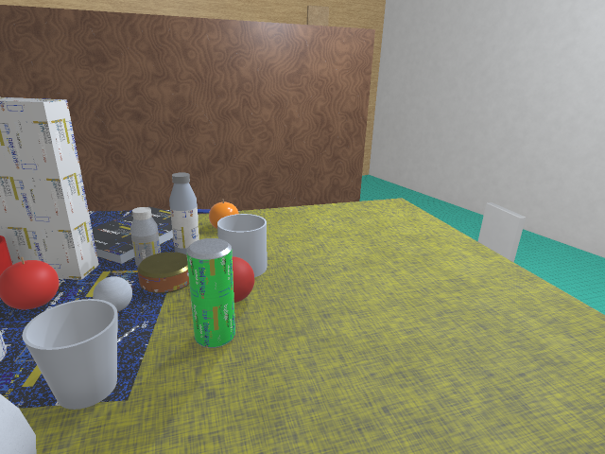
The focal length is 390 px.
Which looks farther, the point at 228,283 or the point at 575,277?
the point at 575,277

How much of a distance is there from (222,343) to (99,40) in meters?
0.89

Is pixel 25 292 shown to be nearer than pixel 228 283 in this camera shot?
No

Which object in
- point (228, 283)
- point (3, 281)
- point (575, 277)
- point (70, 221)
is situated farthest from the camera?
point (575, 277)

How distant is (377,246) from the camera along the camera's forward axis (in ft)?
2.61

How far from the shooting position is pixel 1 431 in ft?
0.74

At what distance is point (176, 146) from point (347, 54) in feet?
1.92

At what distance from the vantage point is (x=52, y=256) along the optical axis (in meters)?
0.62

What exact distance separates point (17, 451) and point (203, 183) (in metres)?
1.00

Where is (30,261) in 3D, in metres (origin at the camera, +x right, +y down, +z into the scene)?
(-0.389, 0.049, 0.554)

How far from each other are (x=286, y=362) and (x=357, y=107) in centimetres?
97.5

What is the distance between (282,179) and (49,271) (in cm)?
80.0

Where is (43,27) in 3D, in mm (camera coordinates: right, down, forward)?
(-623, -479, 933)

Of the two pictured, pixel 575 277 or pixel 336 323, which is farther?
pixel 575 277

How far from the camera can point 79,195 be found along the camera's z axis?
0.62 m

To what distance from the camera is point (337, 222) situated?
909 millimetres

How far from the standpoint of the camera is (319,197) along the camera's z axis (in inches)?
52.41

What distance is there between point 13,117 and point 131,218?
0.33m

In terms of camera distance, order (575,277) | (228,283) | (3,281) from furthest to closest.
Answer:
(575,277) > (3,281) > (228,283)

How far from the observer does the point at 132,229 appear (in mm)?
659

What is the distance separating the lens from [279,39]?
43.47 inches

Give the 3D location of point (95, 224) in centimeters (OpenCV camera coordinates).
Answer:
(-45.6, -0.5, 85.4)

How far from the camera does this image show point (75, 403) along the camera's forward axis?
39.7cm
